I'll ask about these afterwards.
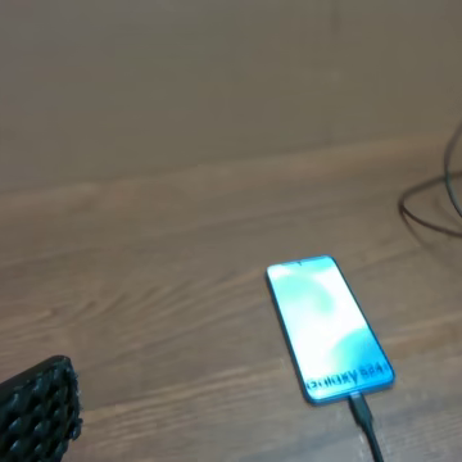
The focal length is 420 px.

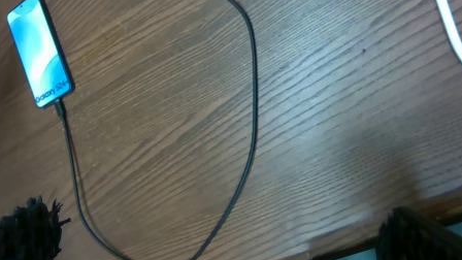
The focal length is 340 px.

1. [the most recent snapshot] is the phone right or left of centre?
left
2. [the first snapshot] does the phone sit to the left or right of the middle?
right
